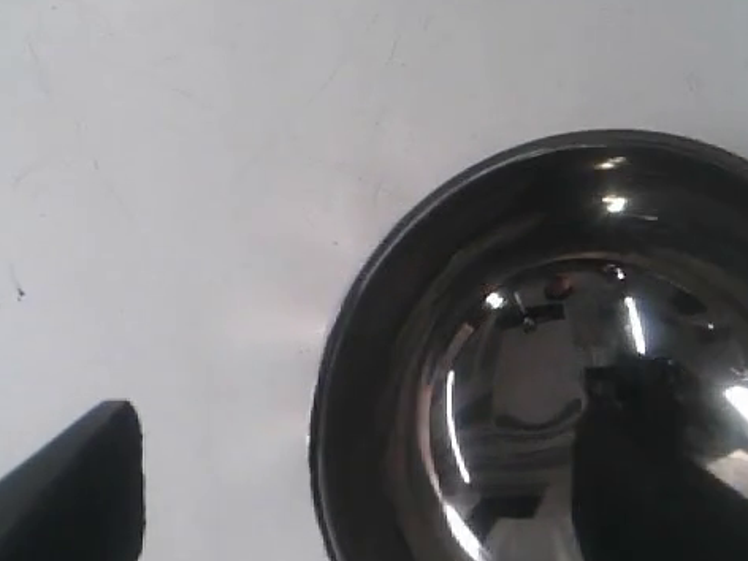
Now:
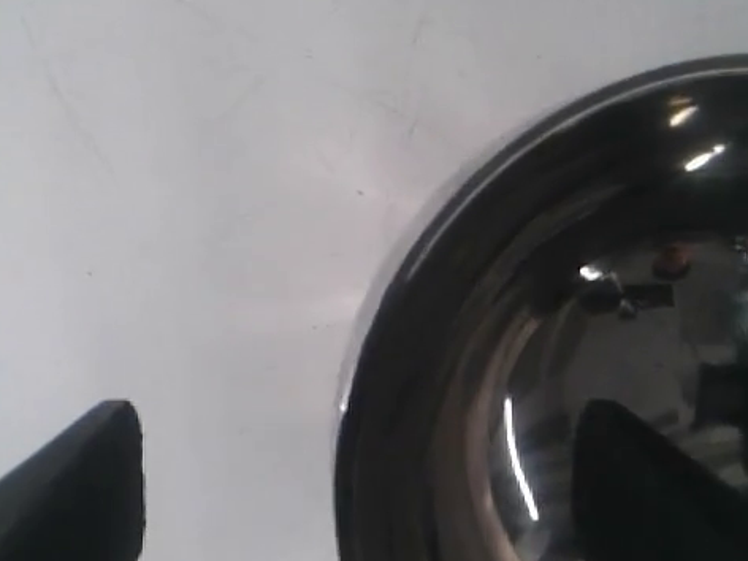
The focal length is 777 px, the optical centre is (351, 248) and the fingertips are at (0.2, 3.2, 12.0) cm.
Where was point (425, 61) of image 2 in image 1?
[384, 139]
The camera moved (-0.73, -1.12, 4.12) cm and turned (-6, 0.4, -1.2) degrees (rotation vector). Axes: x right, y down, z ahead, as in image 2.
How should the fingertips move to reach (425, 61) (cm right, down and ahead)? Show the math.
Same point in image 1: (384, 139)
Lens distortion: small
Corrected for the turn = (384, 139) rotated by (6, -0.4, 1.2) degrees = (382, 55)
Disparity in x = 382 - 425 = -43 px
Pixels from centre = 382 - 351 = 31 px
Depth = (focal length × move right - pixels from centre × move ahead) / disparity = (777 × (-0.73) - 31 × 4.12) / (-43) = (-567.21 - 127.72) / (-43) = -694.93 / (-43) = 16.2 cm
Right of the camera = (x - centre x) × depth / focal length = (425 - 351) × 16.2 / 777 = 1.5 cm
Down from the camera = (y - centre y) × depth / focal length = (61 - 248) × 16.2 / 777 = -3.9 cm
Offset = (right, down, depth) - fingertips = (1.5, -3.9, 16.2) - (0.2, 3.2, 12.0) = (1.3, -7.1, 4.2) cm
Would closing now pinch that exact spot? no
